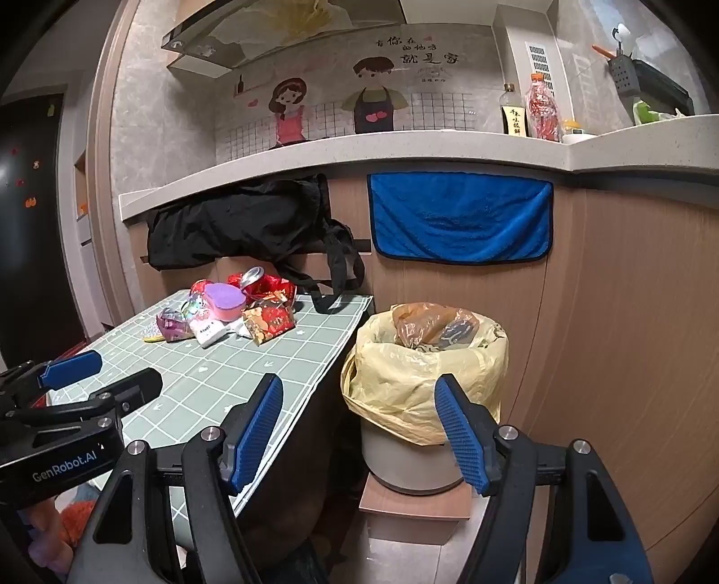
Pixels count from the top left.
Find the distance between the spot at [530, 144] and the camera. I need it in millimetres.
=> roughly 362mm
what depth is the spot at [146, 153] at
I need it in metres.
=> roughly 0.759m
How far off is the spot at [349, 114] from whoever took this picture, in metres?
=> roughly 0.937m
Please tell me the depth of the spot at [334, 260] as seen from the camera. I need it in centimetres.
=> roughly 53.9cm
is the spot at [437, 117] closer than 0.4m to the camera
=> no
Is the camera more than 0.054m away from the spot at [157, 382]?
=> yes
